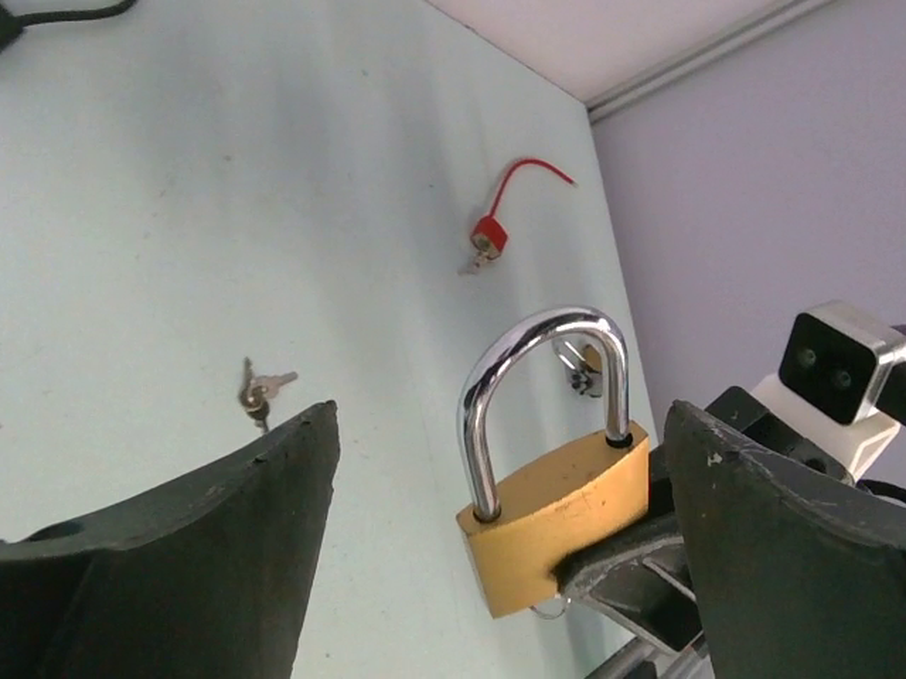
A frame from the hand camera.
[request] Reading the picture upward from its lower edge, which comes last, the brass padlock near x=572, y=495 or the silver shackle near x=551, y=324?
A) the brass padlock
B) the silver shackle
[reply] B)
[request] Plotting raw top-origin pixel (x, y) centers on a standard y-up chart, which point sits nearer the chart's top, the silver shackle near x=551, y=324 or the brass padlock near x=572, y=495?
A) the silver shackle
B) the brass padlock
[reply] B)
